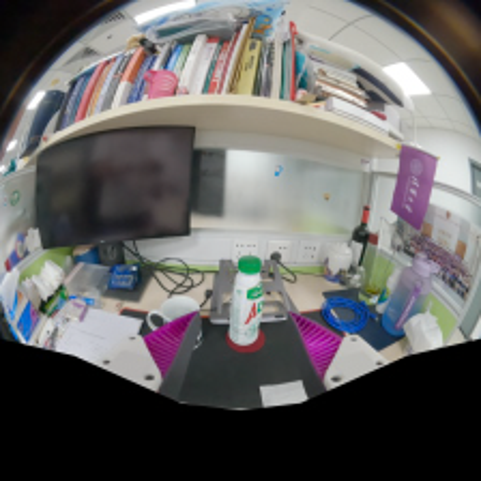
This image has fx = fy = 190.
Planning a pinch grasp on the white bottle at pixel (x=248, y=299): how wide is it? roughly 5.4 centimeters
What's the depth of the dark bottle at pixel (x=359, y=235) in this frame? roughly 58.0 centimeters
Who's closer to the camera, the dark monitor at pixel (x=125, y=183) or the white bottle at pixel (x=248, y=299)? the white bottle
